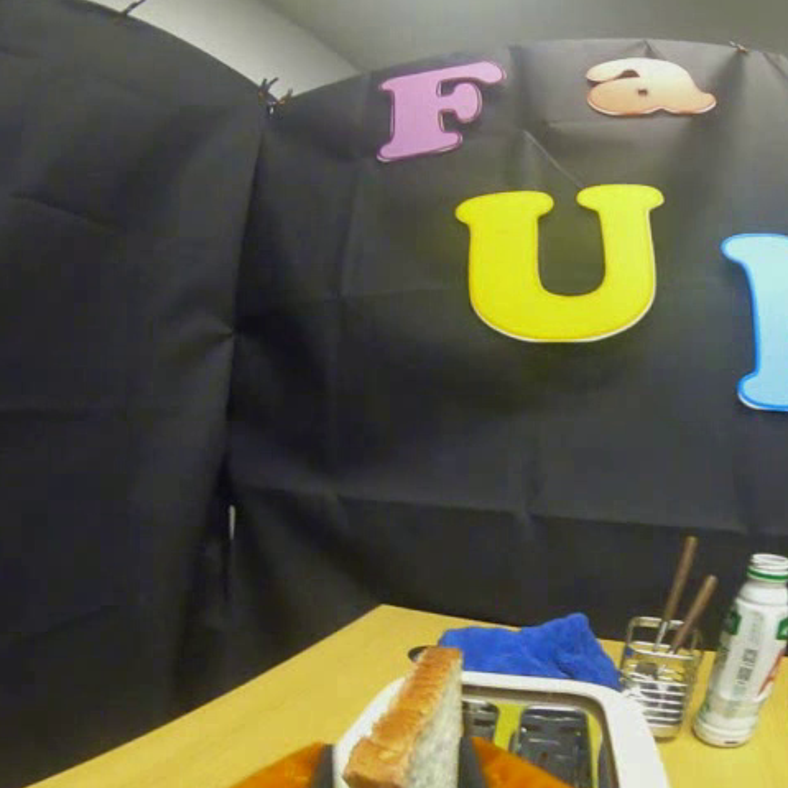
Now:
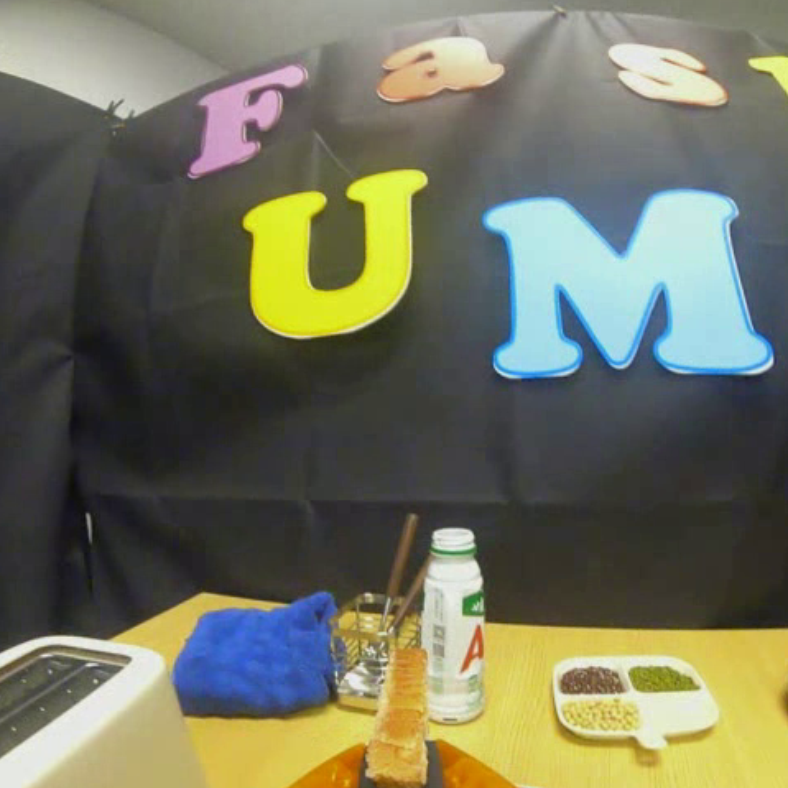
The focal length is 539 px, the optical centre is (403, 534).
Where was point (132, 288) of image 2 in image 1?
[316, 268]
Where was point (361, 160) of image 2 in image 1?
[582, 168]
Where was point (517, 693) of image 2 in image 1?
[774, 715]
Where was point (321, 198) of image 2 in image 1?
[548, 200]
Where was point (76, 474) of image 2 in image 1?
[228, 463]
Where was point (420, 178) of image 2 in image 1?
[655, 195]
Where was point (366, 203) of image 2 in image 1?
[600, 212]
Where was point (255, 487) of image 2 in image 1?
[467, 496]
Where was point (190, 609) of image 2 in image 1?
[389, 624]
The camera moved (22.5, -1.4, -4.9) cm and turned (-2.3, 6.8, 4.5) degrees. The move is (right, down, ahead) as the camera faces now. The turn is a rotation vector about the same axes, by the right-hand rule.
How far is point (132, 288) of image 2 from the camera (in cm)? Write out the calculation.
Same point in image 1: (316, 268)
Lens distortion: too large to triangulate
Estimated depth ≈ 83.2 cm
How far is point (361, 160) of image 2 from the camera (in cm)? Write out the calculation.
Same point in image 1: (582, 168)
Lens distortion: too large to triangulate
Estimated depth ≈ 66.2 cm
